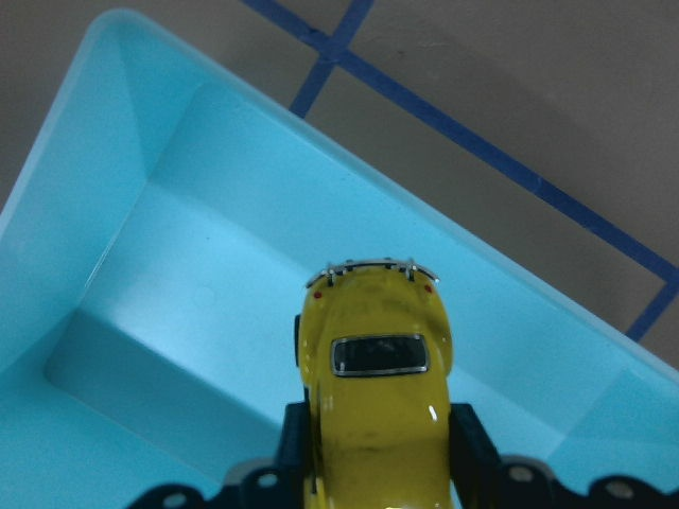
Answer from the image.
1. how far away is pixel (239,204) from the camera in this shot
approx. 28.4 cm
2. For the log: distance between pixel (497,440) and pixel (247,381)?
approx. 16.2 cm
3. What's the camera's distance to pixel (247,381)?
approx. 30.8 cm
